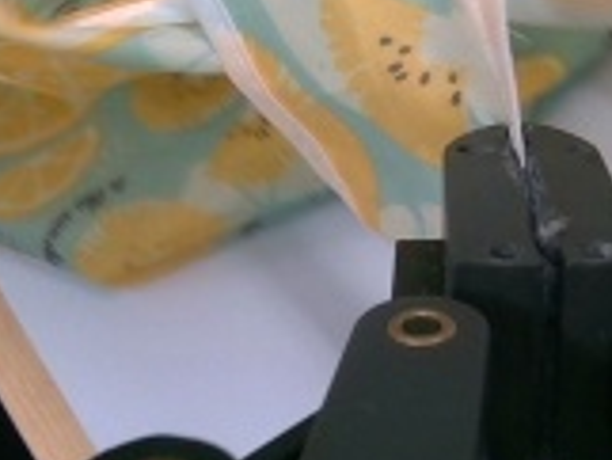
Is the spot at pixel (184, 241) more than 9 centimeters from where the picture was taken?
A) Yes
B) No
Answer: A)
